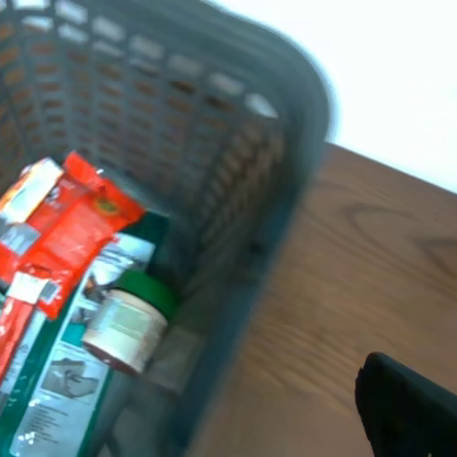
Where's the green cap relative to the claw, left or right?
left
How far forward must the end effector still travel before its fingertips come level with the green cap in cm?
26.5
